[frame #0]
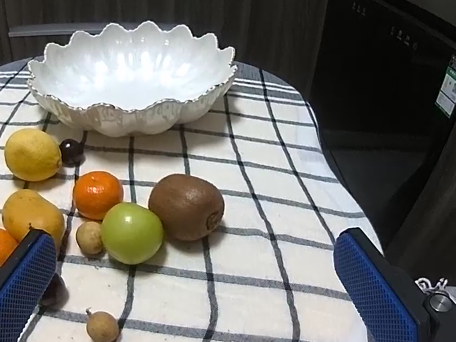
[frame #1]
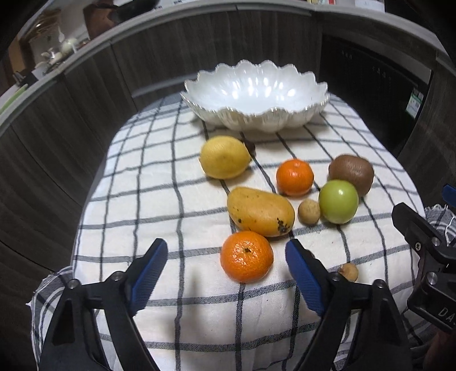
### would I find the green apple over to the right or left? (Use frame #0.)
left

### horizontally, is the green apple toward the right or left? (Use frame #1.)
right

